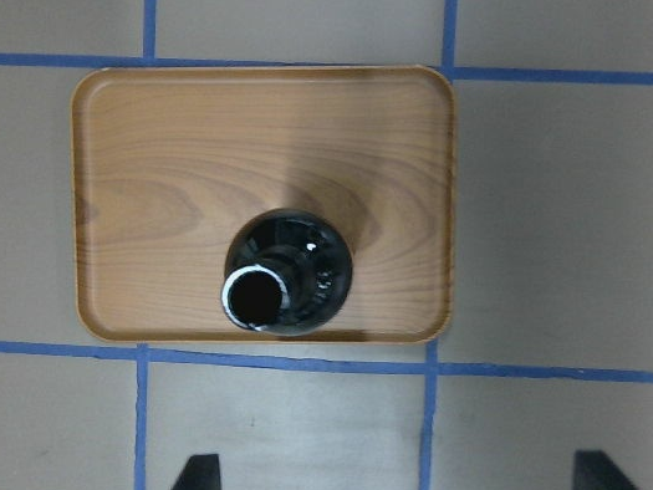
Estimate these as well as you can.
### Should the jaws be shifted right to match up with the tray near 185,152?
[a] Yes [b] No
b

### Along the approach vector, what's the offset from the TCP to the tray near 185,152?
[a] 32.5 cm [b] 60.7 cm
a

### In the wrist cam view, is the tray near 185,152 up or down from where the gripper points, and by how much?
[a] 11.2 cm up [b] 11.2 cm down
a

